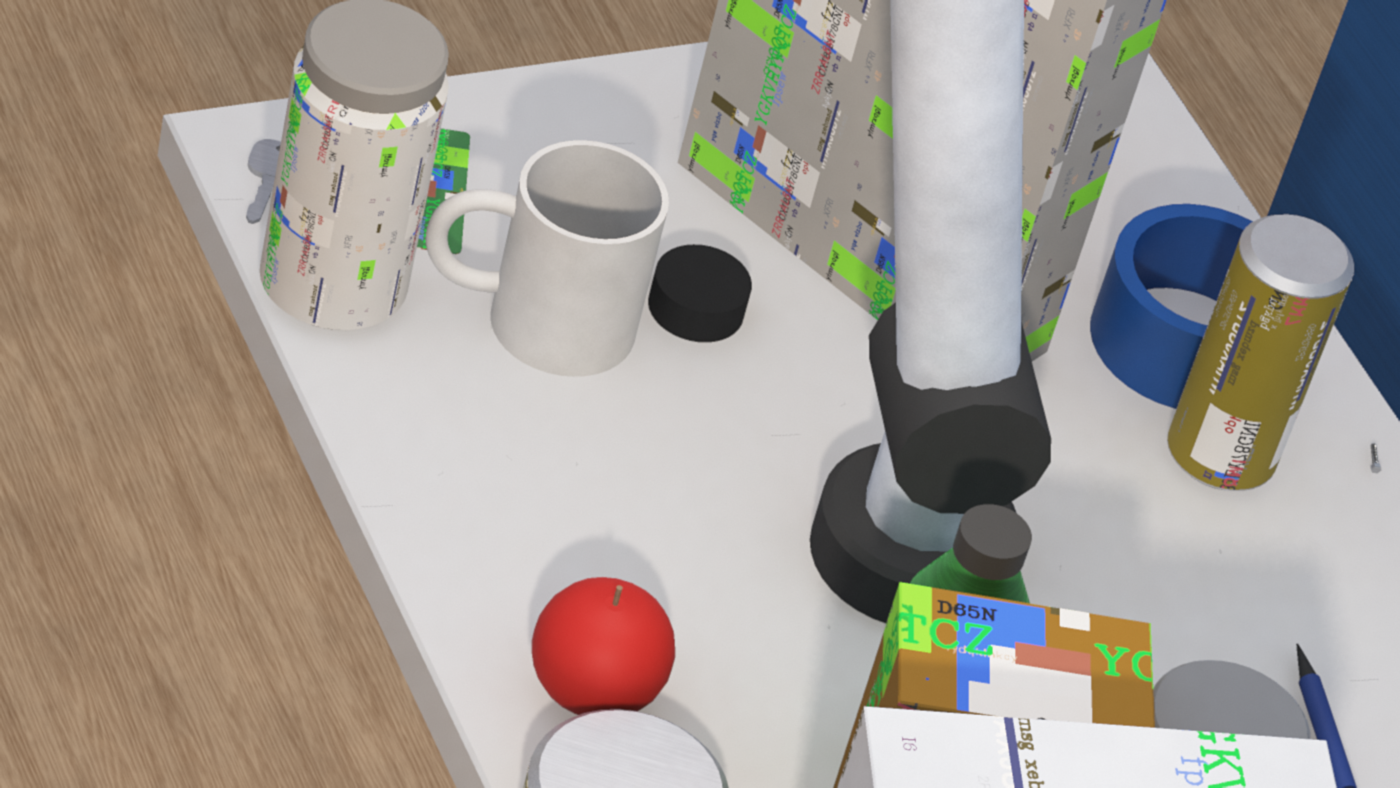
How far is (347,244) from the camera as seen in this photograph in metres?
2.065

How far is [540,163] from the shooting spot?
2.097m

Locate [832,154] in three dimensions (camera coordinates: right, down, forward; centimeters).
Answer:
(6.2, -11.2, 215.5)

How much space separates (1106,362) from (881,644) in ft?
1.200

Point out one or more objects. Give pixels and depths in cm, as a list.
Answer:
- can (1260, 352): 208.1 cm
- cap (699, 293): 214.5 cm

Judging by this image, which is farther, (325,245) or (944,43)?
(325,245)

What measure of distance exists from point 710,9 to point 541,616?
138.7cm

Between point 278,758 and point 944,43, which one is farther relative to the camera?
point 278,758

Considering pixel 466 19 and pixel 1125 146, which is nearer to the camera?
pixel 1125 146

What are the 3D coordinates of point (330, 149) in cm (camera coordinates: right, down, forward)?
(-16.2, -10.7, 202.9)

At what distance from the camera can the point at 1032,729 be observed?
5.691ft

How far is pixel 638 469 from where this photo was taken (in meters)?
2.084

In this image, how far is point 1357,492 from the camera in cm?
216.3

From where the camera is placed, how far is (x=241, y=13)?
319.2 cm

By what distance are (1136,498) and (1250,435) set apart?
61 mm

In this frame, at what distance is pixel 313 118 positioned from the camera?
2025 millimetres

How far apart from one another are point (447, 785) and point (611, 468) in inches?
27.24

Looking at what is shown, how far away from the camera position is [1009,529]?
6.172 feet
